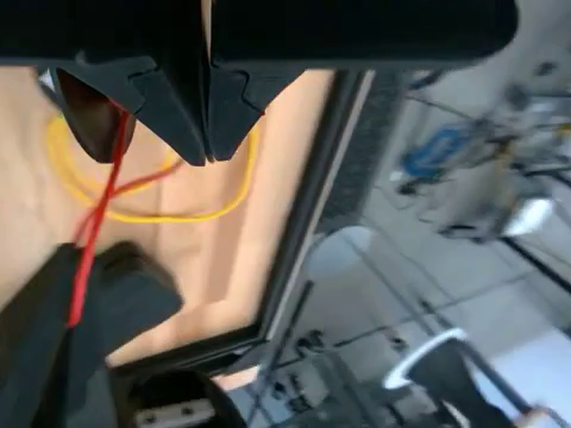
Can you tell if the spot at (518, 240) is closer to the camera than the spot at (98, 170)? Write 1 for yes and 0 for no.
0

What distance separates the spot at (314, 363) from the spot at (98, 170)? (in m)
2.43 m

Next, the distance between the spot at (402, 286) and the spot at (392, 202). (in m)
0.99 m

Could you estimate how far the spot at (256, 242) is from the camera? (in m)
0.42 m

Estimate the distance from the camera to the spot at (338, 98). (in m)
0.33 m

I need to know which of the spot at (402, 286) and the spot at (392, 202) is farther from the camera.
the spot at (402, 286)

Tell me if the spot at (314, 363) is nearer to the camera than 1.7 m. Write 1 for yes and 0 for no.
0

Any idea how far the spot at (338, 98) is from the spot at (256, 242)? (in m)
0.17 m

